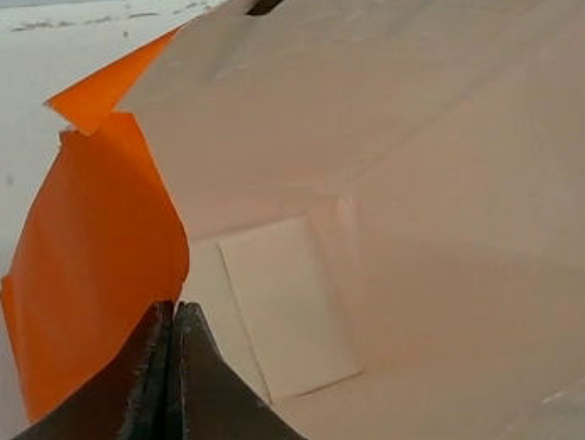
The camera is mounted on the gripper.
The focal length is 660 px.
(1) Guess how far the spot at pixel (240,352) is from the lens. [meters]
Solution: ~0.373m
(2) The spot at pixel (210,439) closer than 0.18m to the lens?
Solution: Yes
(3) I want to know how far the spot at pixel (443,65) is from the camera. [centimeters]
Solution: ~25.7cm
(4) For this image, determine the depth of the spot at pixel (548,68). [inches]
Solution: ~9.9in
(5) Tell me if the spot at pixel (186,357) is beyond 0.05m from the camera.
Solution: Yes
